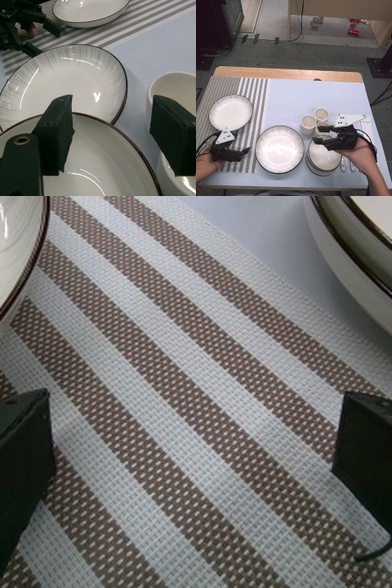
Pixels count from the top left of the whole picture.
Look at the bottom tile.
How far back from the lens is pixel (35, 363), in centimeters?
I'd say 11.3 cm.
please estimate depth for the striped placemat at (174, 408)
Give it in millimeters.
111 mm, roughly.
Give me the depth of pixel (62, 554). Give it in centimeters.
I'd say 8.8 cm.
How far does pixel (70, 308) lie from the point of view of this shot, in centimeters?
I'd estimate 12.5 cm.
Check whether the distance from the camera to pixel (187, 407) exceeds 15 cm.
no
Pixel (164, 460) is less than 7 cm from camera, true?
no
